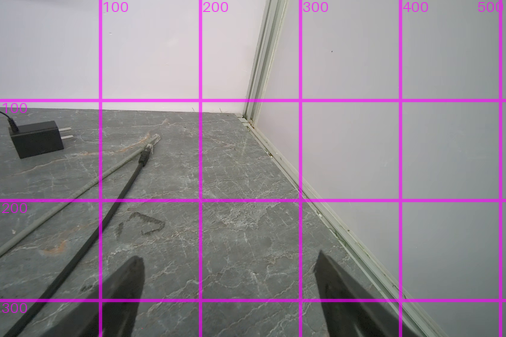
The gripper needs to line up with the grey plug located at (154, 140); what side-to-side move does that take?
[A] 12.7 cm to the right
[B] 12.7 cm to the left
B

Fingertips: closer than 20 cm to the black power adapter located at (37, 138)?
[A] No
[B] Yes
A

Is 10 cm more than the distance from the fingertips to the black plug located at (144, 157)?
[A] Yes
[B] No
B

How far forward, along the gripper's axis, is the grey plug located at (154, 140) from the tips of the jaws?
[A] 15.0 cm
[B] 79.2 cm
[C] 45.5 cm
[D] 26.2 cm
D

